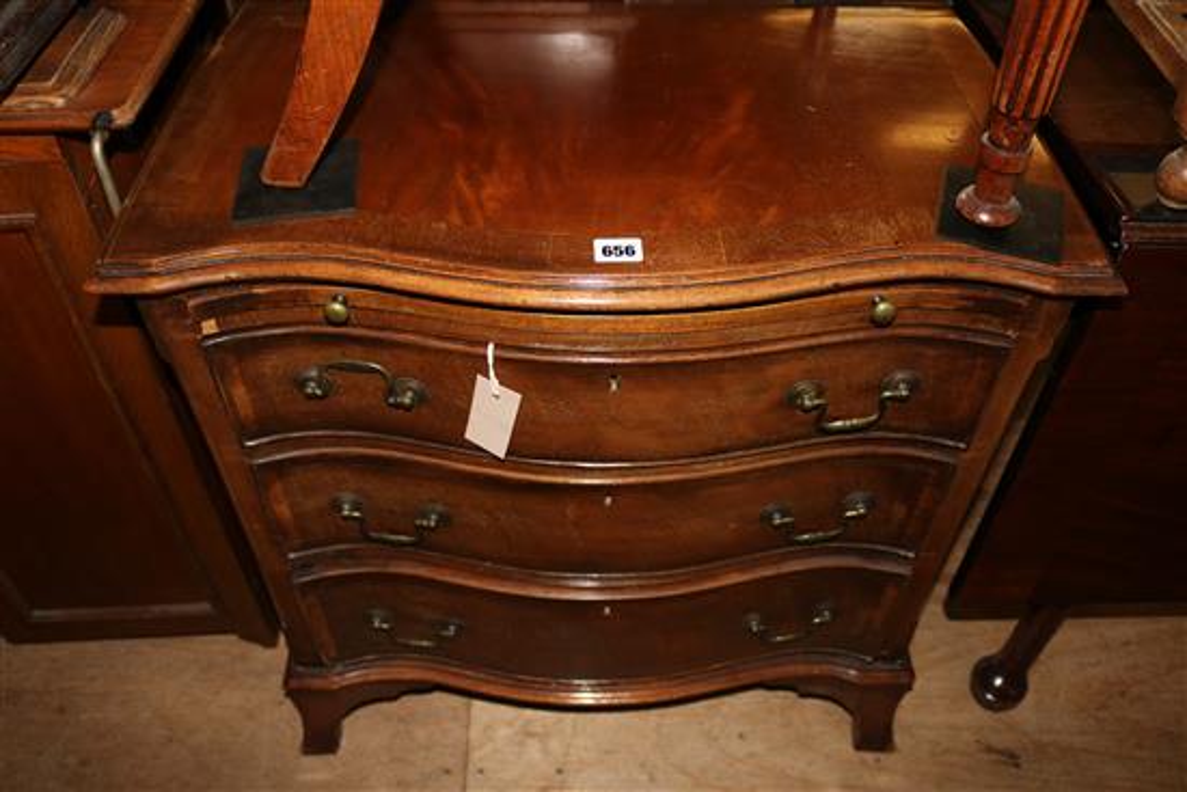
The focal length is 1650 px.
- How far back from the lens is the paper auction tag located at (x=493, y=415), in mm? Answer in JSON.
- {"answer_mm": 1396}
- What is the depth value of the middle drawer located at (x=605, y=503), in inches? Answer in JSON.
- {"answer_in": 58.5}
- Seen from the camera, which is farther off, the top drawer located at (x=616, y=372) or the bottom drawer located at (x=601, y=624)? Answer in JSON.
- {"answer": "bottom drawer"}
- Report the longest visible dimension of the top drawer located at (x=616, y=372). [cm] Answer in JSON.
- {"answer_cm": 65.7}
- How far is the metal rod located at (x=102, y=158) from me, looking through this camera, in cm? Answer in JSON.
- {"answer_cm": 139.9}
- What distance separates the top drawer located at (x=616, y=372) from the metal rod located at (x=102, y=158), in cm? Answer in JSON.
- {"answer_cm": 47.1}
